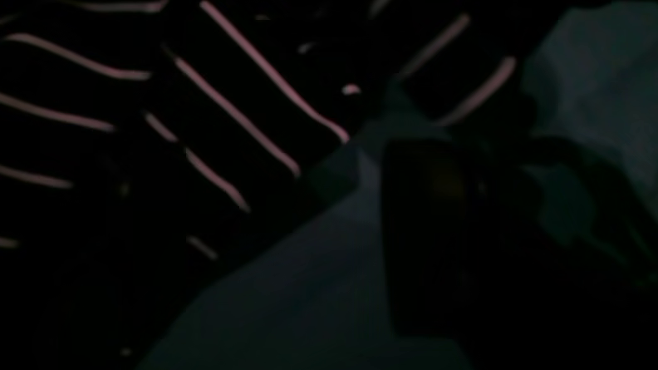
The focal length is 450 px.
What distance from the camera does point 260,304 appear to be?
7.88 inches

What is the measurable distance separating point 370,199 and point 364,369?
0.08 metres

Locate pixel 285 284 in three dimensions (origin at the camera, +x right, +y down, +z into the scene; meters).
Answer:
(-0.020, 0.046, 0.205)

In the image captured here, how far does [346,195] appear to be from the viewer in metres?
0.22

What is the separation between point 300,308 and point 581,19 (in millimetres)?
228

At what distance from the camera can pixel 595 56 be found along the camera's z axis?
27.3cm

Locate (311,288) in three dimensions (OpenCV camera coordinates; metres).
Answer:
(-0.008, 0.048, 0.207)

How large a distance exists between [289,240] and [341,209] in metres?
0.03

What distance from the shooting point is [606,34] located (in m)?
0.28

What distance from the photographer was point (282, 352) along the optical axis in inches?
7.77

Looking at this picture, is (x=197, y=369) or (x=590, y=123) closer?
(x=197, y=369)

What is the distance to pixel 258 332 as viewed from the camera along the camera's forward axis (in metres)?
0.20

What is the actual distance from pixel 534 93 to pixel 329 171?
0.428ft

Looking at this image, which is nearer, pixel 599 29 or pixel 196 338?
pixel 196 338

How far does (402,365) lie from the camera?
0.21m

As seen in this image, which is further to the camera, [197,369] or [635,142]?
[635,142]

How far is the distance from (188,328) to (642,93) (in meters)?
0.28

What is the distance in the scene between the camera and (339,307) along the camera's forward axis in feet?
0.68

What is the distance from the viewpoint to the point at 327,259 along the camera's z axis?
21.1 cm

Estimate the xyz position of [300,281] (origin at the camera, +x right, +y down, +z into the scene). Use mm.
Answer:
(-14, 45, 206)

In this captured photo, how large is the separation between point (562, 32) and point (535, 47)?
0.065 feet
